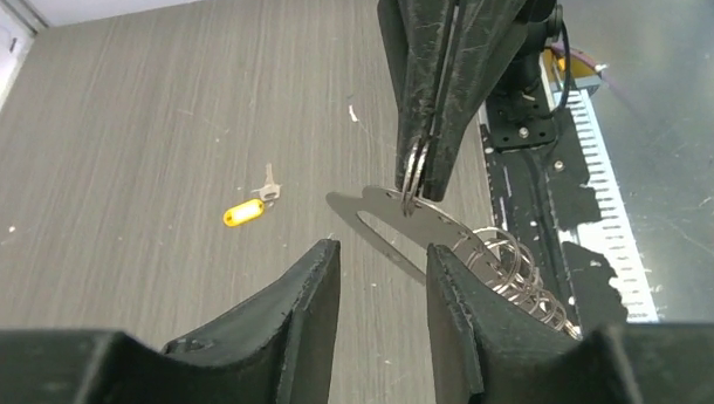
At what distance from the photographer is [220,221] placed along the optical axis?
596mm

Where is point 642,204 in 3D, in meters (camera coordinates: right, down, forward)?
(0.284, 0.002, 0.486)

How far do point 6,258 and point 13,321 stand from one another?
9.3 cm

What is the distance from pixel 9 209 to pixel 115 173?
0.149m

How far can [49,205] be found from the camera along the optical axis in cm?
67.4

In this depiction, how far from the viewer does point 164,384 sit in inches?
1.69

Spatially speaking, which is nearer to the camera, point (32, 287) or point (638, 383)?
point (638, 383)

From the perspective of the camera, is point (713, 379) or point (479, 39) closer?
point (713, 379)

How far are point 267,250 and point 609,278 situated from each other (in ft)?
1.147

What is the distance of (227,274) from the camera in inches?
22.03

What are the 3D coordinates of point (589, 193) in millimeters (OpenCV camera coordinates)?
(238, -9, 504)

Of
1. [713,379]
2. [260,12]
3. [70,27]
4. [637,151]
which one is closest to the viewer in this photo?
[713,379]

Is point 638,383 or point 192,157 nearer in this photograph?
point 638,383

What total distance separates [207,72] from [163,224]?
9.63 inches

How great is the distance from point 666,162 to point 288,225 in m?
0.409

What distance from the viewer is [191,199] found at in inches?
24.57

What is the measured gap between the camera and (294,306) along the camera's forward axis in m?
0.094

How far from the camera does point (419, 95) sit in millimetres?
130

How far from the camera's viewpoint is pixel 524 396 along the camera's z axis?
0.050 meters

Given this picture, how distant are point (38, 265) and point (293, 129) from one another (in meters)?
0.345

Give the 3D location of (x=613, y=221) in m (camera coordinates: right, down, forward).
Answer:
(0.254, 0.020, 0.484)

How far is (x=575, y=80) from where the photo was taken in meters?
0.581

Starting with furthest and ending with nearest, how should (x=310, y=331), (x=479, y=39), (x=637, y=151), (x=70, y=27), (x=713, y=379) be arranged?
(x=70, y=27), (x=637, y=151), (x=479, y=39), (x=310, y=331), (x=713, y=379)
